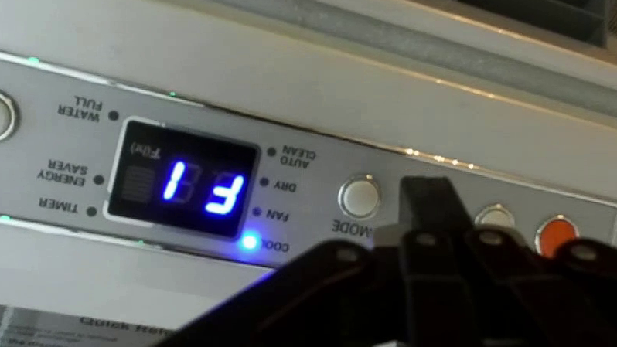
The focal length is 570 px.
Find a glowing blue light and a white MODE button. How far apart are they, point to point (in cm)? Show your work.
Glowing blue light: pixel (249, 241), depth ≈ 18.6 cm
White MODE button: pixel (359, 198), depth ≈ 19.0 cm
Offset across the image ≈ 3.9 cm
Depth offset = 19.0 - 18.6 = 0.4 cm
Straight-line distance = √(offset across the image² + depth offset²) = √(3.9² + 0.4²) = 3.9 cm
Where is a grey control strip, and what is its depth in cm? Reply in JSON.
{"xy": [29, 138], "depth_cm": 16.7}
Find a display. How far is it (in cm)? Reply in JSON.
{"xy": [183, 178], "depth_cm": 17.8}
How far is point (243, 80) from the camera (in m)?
0.177
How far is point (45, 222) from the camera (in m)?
0.172
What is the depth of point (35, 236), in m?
0.172
